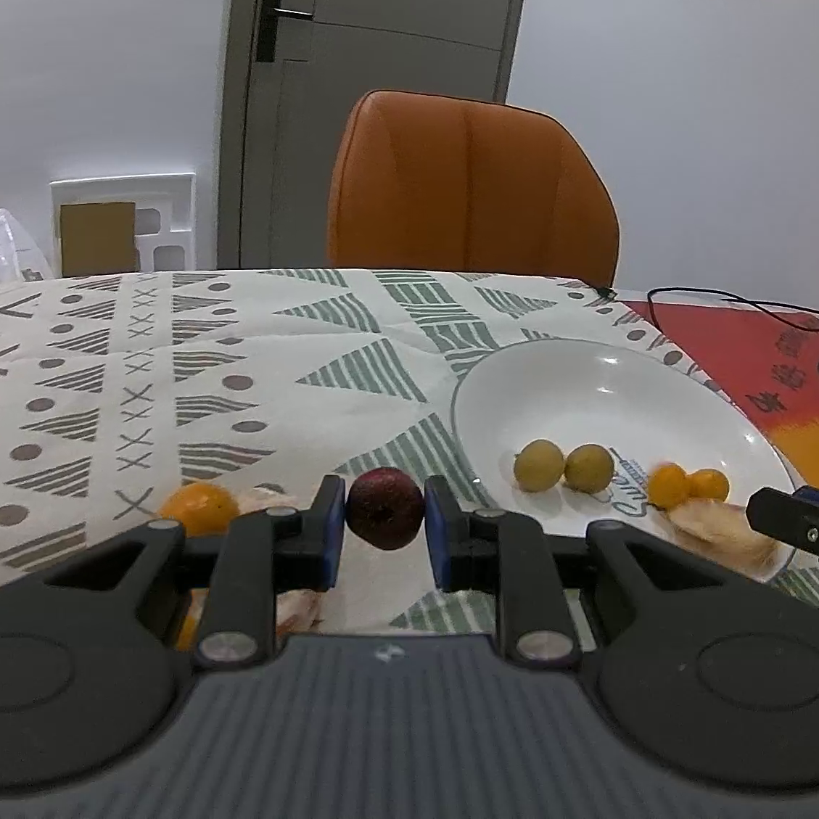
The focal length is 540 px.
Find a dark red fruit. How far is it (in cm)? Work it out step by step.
Location: (386, 503)
Endpoints: (368, 542), (403, 472)
Apparent span = sqrt((403 - 368)^2 + (542 - 472)^2) = 78 px
Actual span: about 2.0 cm
Depth = focal length * actual span / apparent span = 540 * 2.0 / 78 = 13.8 cm
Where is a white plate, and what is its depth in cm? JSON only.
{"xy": [575, 394], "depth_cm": 33.0}
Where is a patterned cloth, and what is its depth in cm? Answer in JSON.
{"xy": [11, 427], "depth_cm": 24.8}
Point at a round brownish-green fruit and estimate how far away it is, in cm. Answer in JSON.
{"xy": [592, 463], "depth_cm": 26.3}
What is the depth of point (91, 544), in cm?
19.9
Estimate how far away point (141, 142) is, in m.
1.37
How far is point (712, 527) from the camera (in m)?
0.22
